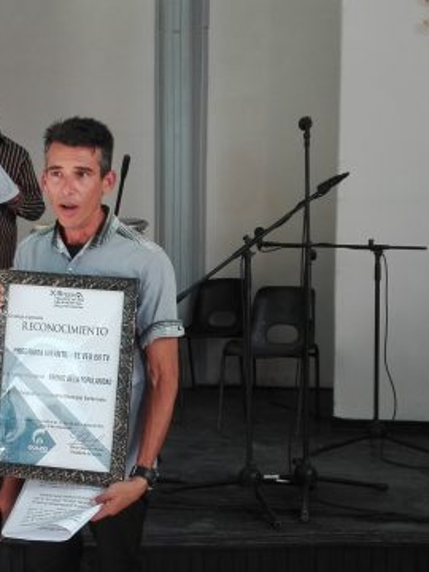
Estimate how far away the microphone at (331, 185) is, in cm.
328.9
